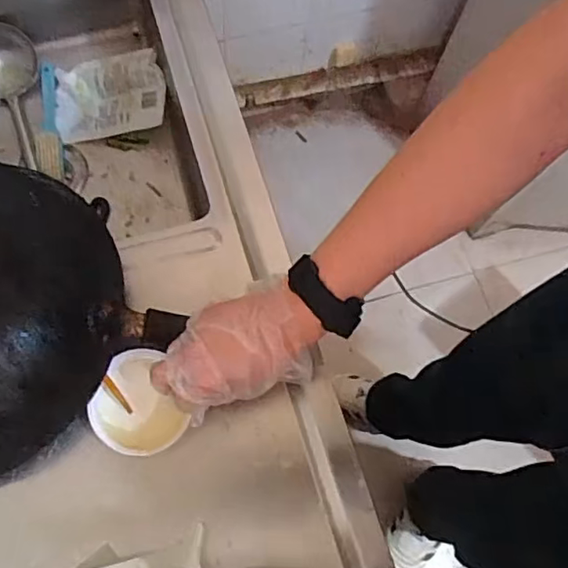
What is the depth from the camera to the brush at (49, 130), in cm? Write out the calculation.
Edge pixels: (43, 63), (52, 177)
True size across the view ≈ 18.2 cm
Size in the image = √((52 - 43)² + (177 - 63)²) = 114 px
Focal length ≈ 580 px
Distance = focal length · true size / size in the image = 580 · 18.2 / 114 = 92.6 cm
